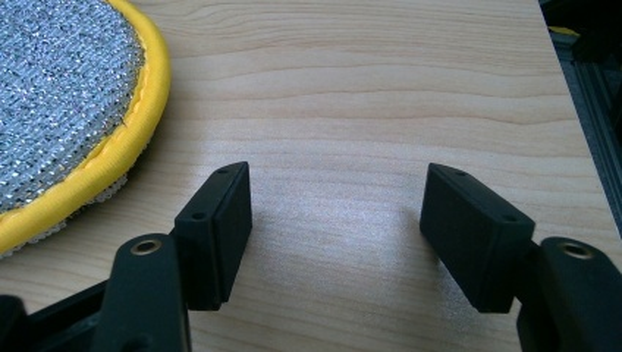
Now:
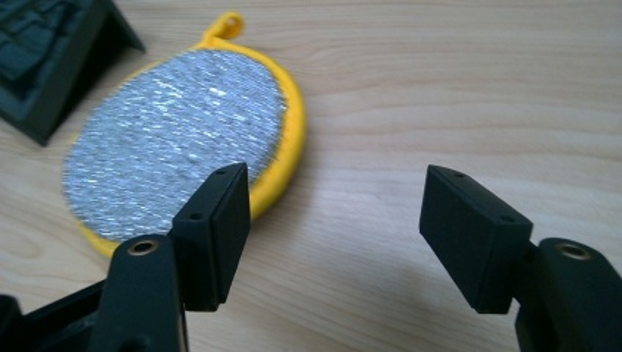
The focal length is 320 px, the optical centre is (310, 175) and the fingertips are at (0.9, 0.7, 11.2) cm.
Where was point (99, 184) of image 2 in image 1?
out of view
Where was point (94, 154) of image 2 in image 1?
out of view
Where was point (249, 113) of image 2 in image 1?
[84, 63]
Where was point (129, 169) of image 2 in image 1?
out of view
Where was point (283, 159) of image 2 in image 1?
[132, 123]
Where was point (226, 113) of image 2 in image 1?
[51, 63]
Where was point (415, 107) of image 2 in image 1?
[311, 70]
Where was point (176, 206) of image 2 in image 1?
out of view
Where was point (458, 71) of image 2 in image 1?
[357, 33]
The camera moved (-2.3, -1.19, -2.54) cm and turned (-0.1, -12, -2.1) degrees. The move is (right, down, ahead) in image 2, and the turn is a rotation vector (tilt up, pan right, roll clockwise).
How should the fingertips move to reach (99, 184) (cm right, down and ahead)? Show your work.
Match in image 1: out of view, so can't triangulate
Depth: about 13.9 cm
Right of the camera = (x - centre x) * depth / focal length = (99 - 310) * 13.9 / 320 = -9.2 cm
Down from the camera = (y - centre y) * depth / focal length = (184 - 175) * 13.9 / 320 = 0.4 cm
Offset = (right, down, depth) - fingertips = (-9.2, 0.4, 13.9) - (0.9, 0.7, 11.2) = (-10.1, -0.3, 2.7) cm
Would the fingertips close on that exact spot? no
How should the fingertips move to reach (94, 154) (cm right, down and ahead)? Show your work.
Match in image 1: out of view, so can't triangulate
Depth: about 14.7 cm
Right of the camera = (x - centre x) * depth / focal length = (94 - 310) * 14.7 / 320 = -9.9 cm
Down from the camera = (y - centre y) * depth / focal length = (154 - 175) * 14.7 / 320 = -1.0 cm
Offset = (right, down, depth) - fingertips = (-9.9, -1.0, 14.7) - (0.9, 0.7, 11.2) = (-10.8, -1.7, 3.5) cm
Would the fingertips close on that exact spot? no
